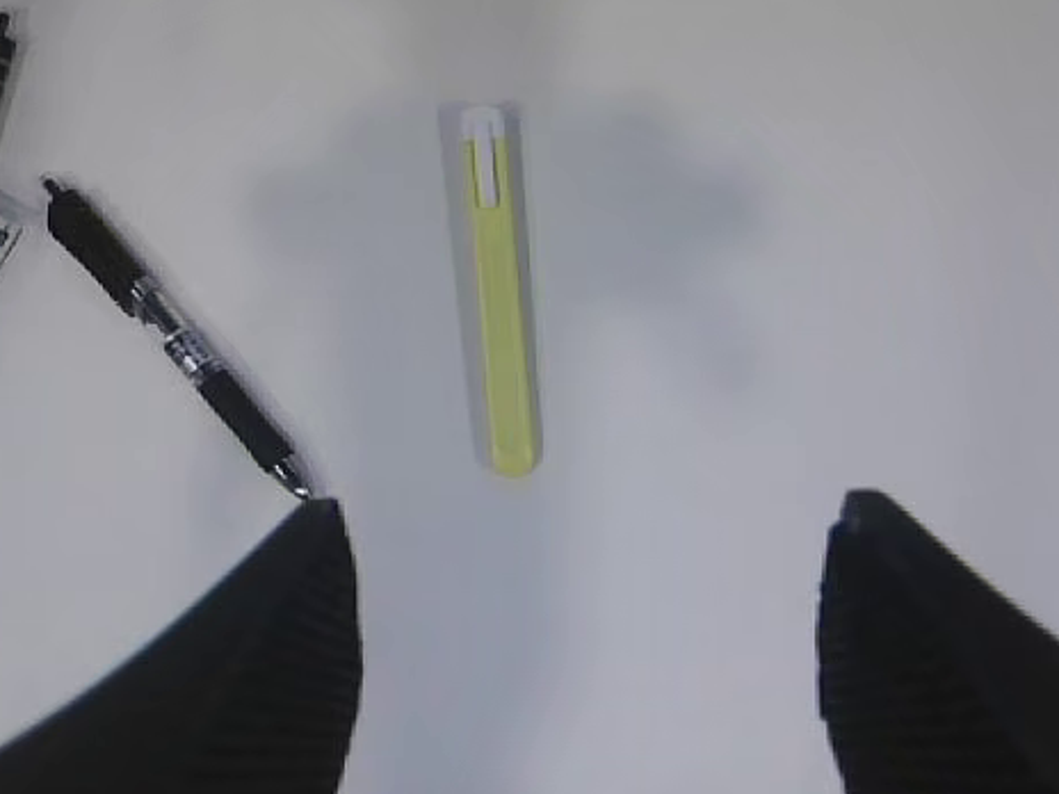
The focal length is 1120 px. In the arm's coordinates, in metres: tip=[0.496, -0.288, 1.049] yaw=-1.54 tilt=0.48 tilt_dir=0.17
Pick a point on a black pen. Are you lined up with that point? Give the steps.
Black pen: pixel (76, 222)
Where the gripper would land: (623, 404)
Gap right in the image ≈ -0.190 m
Gap up in the image ≈ 0.066 m
Image right, in the arm's axes = (cos(yaw), sin(yaw)) = (cos(-1.54), sin(-1.54)) = (0.031, -1.000)
Image up, in the arm's axes = (-sin(yaw), cos(yaw)) = (1.000, 0.031)
Move = gap right · image right + gap up · image up = -0.190 · (0.031, -1.000) + 0.066 · (1.000, 0.031) = (0.060, 0.192) m
New position = tip + move = (0.496, -0.288) + (0.060, 0.192) = (0.556, -0.096) m
Distance to move = √(0.060² + 0.192²) = 0.201 m
Lined up (within 0.02 m)? 0.201 ≥ 0.02, so no
